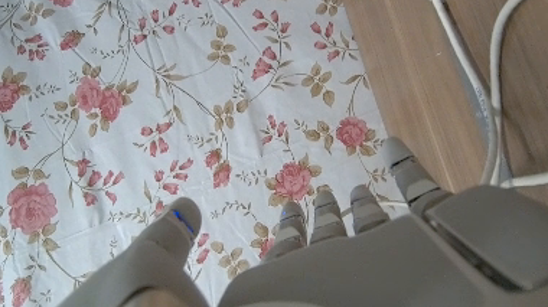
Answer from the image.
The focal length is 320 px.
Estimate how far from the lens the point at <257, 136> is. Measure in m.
~0.53 meters.
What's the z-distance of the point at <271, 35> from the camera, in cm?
~55 centimeters.
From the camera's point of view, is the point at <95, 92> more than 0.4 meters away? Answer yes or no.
Yes.
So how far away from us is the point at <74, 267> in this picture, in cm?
~53 centimeters.
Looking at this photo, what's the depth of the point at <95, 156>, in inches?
~22 inches.
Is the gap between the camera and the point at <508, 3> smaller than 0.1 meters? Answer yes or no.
No.
